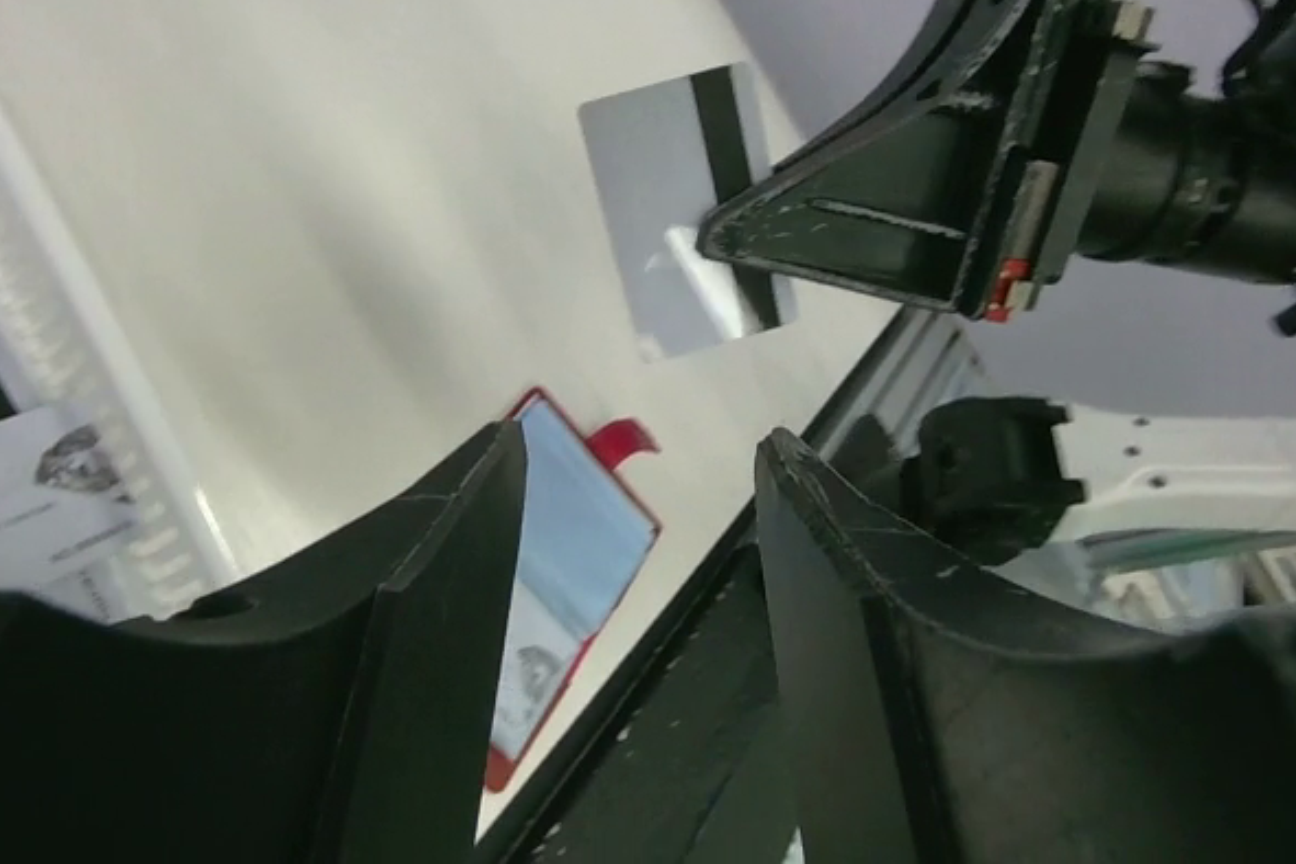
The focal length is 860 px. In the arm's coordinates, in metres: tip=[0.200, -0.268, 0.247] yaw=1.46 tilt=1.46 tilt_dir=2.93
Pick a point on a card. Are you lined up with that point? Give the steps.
Card: pixel (20, 496)
Where the gripper would land if lowered straight down: (215, 655)
Offset right in the picture ~ -0.074 m
Offset up in the picture ~ 0.037 m
Picture right, in the arm's axes = (cos(yaw), sin(yaw)) = (cos(1.46), sin(1.46)) = (0.111, 0.994)
Picture up, in the arm's axes = (-sin(yaw), cos(yaw)) = (-0.994, 0.111)
Move = offset right * picture right + offset up * picture up = -0.074 * (0.111, 0.994) + 0.037 * (-0.994, 0.111) = (-0.045, -0.069) m
New position = tip + move = (0.200, -0.268) + (-0.045, -0.069) = (0.155, -0.337) m
Length of the move = sqrt((-0.045)**2 + (-0.069)**2) = 0.082 m
Lined up (within 0.02 m)? 0.082 >= 0.02, so no
